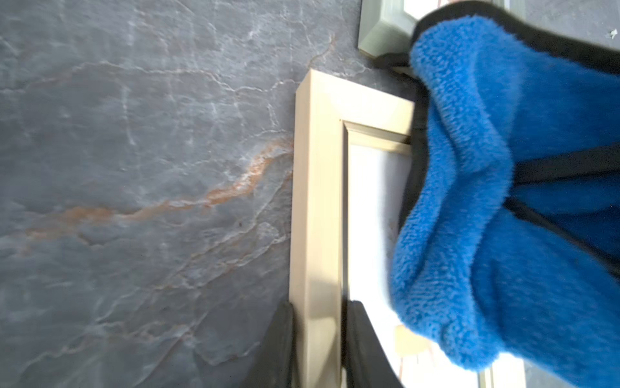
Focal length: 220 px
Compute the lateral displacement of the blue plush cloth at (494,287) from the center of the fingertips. 8 cm right
